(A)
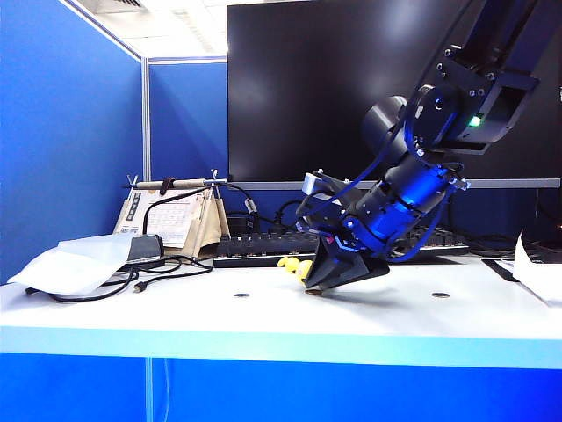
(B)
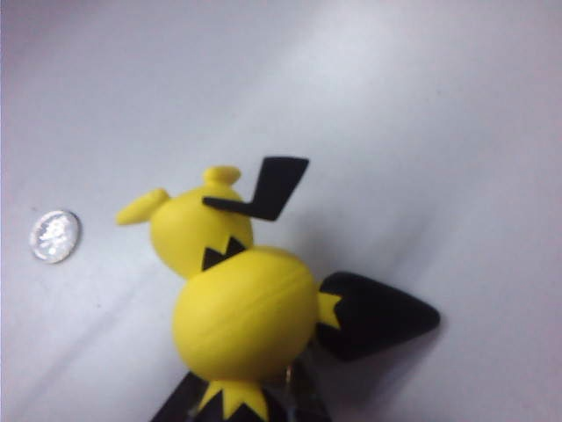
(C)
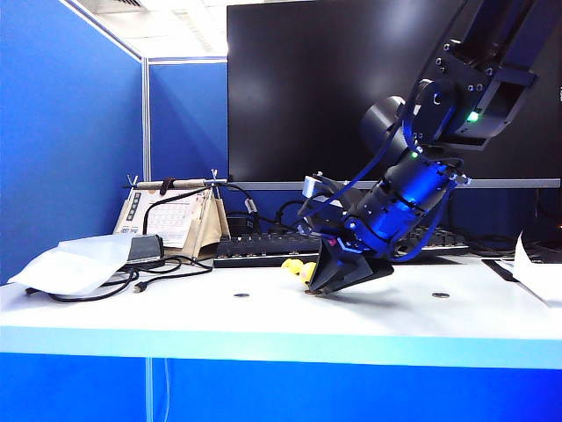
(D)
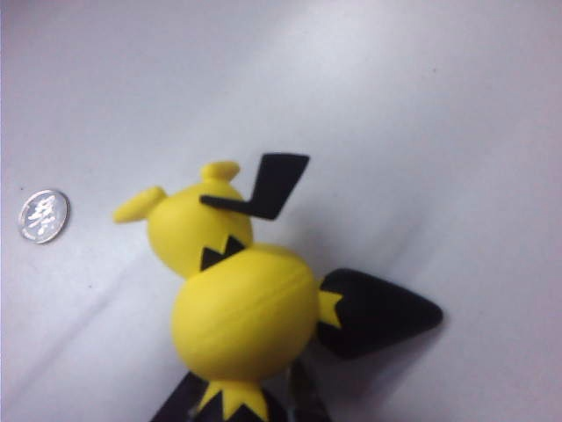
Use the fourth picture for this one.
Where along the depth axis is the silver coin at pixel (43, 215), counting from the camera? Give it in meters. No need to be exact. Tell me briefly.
Roughly 0.13 m.
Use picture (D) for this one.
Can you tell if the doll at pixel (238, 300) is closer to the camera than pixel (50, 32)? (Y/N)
Y.
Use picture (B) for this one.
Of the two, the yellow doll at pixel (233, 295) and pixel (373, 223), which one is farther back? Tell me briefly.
Pixel (373, 223), I'd say.
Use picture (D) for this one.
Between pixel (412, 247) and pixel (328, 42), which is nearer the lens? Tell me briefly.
Looks like pixel (412, 247).
